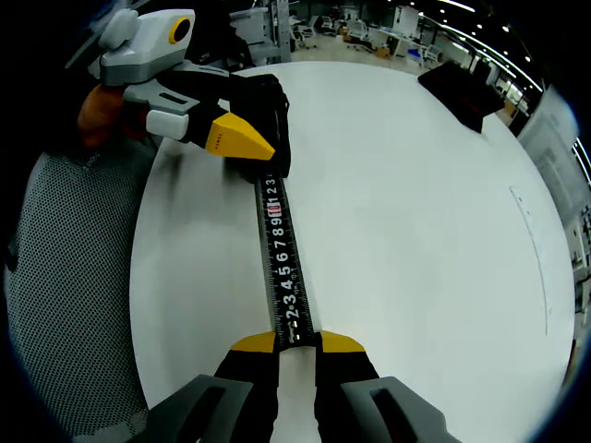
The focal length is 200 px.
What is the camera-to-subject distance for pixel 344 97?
0.788 ft

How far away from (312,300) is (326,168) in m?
0.12

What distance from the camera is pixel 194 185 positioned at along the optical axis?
178mm

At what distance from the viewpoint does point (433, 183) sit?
6.90 inches

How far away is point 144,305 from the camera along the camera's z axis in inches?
5.05

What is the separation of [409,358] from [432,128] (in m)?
0.31

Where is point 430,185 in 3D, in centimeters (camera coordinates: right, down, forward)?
(14.5, -5.3, 17.4)

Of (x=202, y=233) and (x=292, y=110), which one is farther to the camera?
(x=292, y=110)

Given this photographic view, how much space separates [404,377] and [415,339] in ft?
0.11

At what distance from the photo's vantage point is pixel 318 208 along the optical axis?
163mm

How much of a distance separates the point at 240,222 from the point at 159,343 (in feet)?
0.43

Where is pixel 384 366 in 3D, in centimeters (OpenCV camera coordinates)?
(6.5, 9.9, 11.1)

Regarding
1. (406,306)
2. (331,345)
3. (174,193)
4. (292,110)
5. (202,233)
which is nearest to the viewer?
(331,345)

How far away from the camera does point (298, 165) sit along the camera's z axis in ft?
0.60

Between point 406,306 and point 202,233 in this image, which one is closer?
point 406,306

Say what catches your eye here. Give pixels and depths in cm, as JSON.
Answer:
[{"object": "blade", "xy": [282, 269], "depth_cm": 12.2}]

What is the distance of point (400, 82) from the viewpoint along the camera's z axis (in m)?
0.29

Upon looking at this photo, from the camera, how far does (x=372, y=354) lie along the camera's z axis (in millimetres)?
116
